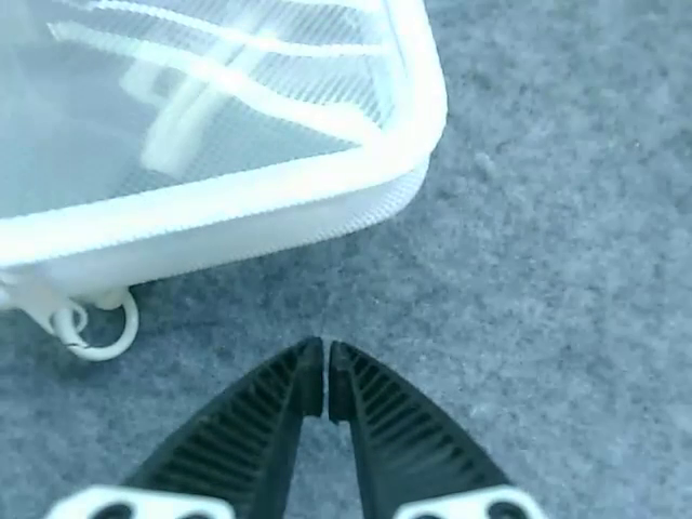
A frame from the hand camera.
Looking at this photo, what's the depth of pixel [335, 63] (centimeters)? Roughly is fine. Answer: 15 centimeters or so.
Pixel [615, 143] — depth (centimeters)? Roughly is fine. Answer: The depth is 14 centimeters.
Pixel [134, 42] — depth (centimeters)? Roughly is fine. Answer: Around 15 centimeters.
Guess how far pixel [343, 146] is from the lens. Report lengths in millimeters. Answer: Roughly 143 millimeters.
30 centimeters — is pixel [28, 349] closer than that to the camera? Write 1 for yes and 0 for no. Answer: 1
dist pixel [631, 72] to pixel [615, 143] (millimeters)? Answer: Best guess: 23 millimeters.
